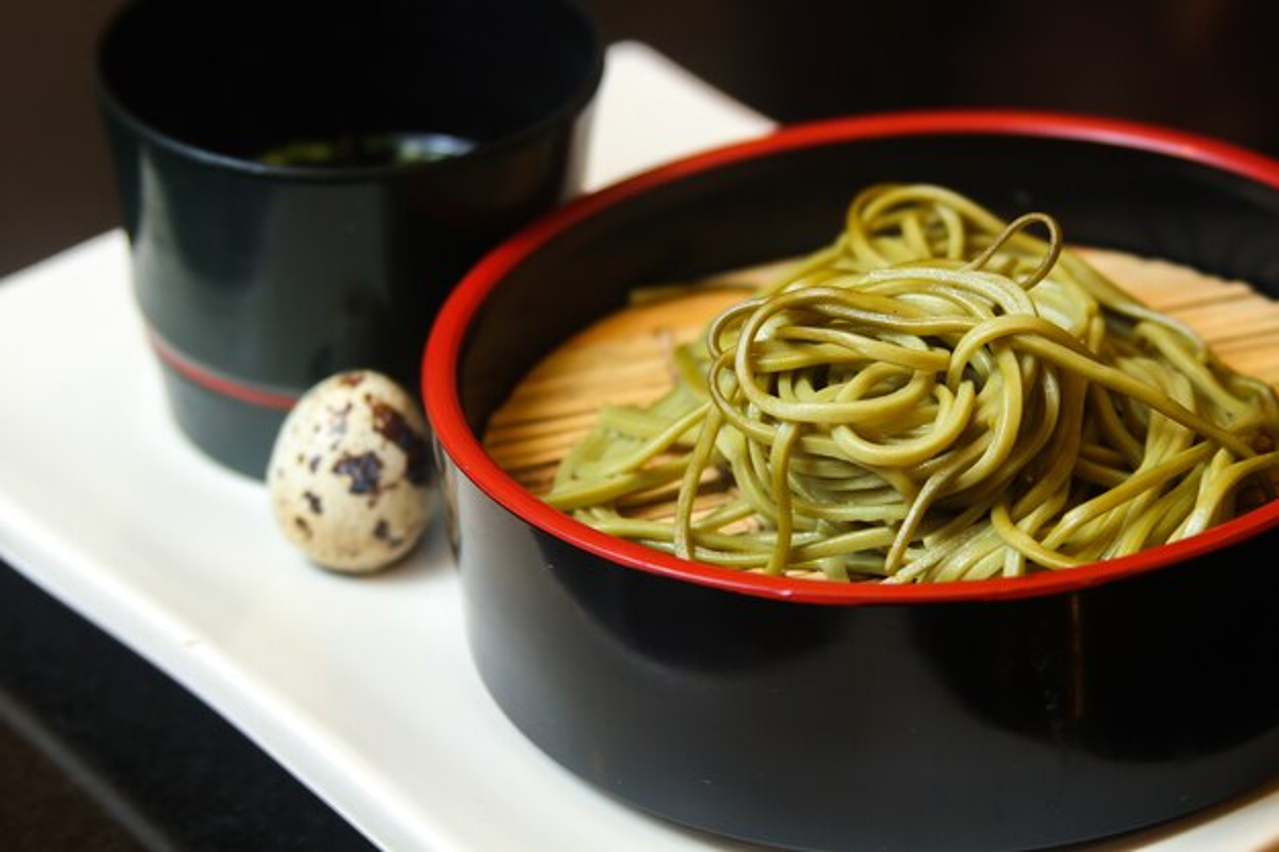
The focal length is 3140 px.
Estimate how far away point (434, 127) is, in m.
0.585
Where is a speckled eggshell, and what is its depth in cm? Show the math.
Pixel: (352, 472)
Edges: (348, 571), (356, 370)
Apparent span = √((356 − 348)² + (571 − 370)²) = 201 px
Real span ≈ 3.1 cm
Distance = focal length × real span ÷ apparent span = 3140 × 3.1 ÷ 201 = 48.4 cm
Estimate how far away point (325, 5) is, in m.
0.576
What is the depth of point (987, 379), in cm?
43.7
